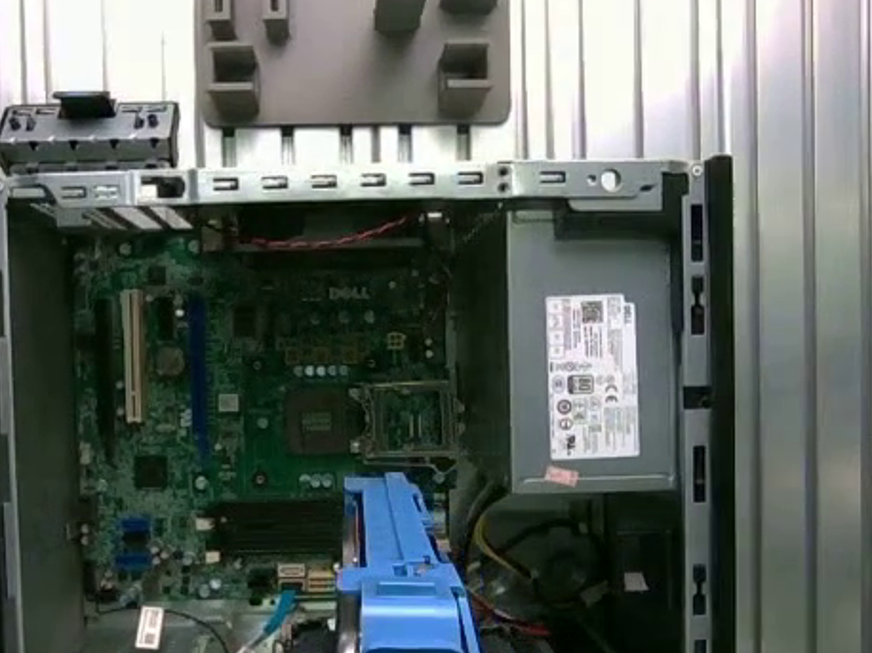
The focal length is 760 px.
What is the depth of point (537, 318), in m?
0.36
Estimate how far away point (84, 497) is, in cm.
48.9
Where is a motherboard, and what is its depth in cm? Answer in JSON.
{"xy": [263, 375], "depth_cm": 49.5}
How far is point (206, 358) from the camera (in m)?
0.49
